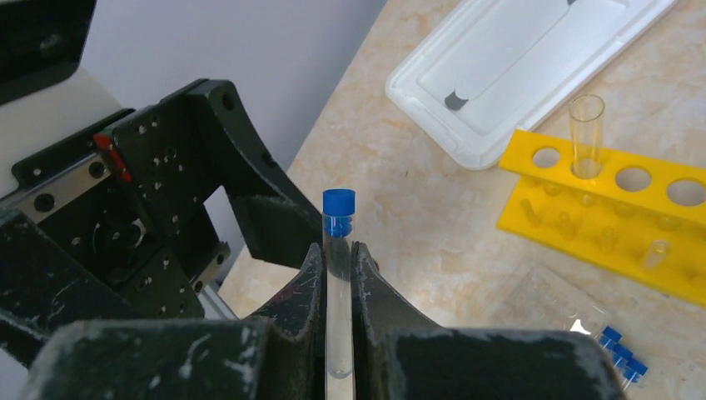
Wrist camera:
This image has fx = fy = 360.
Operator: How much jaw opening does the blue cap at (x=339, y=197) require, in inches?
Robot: ~0.5 in
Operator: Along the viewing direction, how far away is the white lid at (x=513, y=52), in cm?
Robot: ~45.3 cm
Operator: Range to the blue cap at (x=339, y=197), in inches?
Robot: ~5.4 in
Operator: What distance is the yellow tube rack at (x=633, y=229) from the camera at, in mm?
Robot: ~320 mm
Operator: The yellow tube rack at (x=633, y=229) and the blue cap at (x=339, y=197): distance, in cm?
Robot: ~31.8 cm
